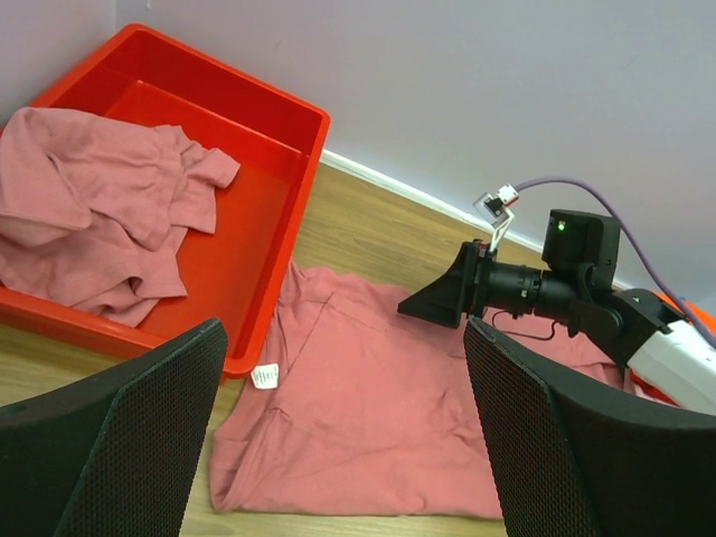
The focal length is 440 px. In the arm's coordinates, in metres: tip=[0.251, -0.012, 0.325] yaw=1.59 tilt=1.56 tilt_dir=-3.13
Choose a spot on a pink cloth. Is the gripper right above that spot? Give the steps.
Pink cloth: at (366, 430)
Spot straight below the gripper: (201, 506)
Gap right in the image ≈ 0.154 m
Gap up in the image ≈ 0.086 m
Image right, in the arm's axes = (cos(yaw), sin(yaw)) = (cos(1.59), sin(1.59)) = (-0.019, 1.000)
Image up, in the arm's axes = (-sin(yaw), cos(yaw)) = (-1.000, -0.019)
Move = gap right · image right + gap up · image up = 0.154 · (-0.019, 1.000) + 0.086 · (-1.000, -0.019) = (-0.089, 0.152) m
New position = tip + move = (0.251, -0.012) + (-0.089, 0.152) = (0.162, 0.140) m
Distance to move = √((-0.089)² + 0.152²) = 0.176 m
Lined up (within 0.02 m)? 0.176 ≥ 0.02, so no
